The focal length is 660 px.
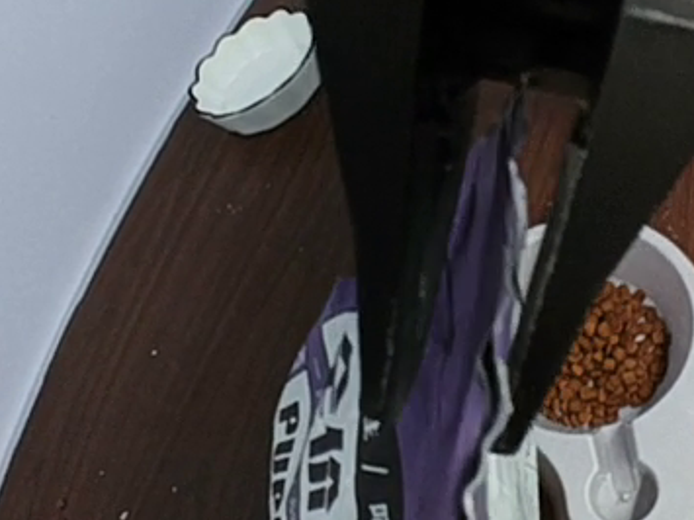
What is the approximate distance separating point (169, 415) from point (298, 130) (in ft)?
0.897

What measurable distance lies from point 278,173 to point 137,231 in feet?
0.535

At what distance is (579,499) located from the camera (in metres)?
0.289

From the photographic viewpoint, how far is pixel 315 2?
93mm

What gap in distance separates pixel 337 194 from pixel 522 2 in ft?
1.428

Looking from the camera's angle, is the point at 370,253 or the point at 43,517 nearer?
the point at 370,253

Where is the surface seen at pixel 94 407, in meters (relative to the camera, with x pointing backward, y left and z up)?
(-0.542, 0.223, -0.128)

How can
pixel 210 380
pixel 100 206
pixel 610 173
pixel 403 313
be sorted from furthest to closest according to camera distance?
1. pixel 100 206
2. pixel 210 380
3. pixel 403 313
4. pixel 610 173

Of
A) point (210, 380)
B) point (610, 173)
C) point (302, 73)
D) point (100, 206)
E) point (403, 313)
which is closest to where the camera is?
point (610, 173)

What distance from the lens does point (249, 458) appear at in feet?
1.466

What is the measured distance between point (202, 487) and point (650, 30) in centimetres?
44.6

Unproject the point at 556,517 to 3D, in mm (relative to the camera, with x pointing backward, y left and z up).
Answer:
(-329, -112, -142)

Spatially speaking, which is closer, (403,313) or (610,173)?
(610,173)

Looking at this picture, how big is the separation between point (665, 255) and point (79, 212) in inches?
21.52

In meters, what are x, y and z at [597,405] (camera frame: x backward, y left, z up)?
(-0.342, -0.138, -0.082)

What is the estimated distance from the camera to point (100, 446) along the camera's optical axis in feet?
1.696

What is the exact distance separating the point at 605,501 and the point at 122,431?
38.5cm

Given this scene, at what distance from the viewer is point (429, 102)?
0.335ft

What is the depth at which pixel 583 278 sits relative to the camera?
96 millimetres

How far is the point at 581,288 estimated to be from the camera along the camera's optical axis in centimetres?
9.7

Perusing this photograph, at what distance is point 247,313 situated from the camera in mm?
511

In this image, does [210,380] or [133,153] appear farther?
[133,153]

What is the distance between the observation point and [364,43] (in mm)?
93
